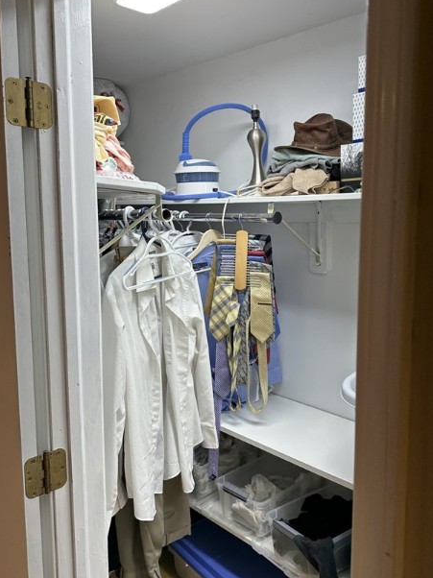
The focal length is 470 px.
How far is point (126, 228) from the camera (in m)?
1.40
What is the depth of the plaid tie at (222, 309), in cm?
181.2
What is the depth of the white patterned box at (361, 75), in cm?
146.6
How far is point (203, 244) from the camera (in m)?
1.88
